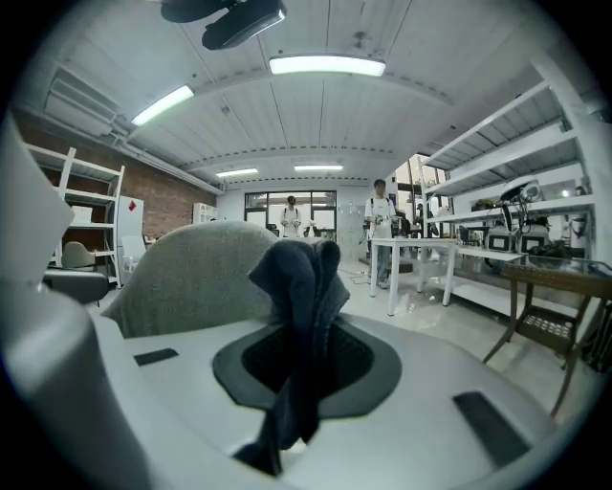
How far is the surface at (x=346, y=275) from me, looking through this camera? 2.951 m.
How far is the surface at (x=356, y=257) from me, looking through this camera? 4.759 m.
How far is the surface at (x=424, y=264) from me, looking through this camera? 1.728 m.
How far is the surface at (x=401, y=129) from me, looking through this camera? 2.143 m.
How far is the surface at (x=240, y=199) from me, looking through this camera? 4.830 m.
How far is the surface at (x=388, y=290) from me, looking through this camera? 1.938 m.
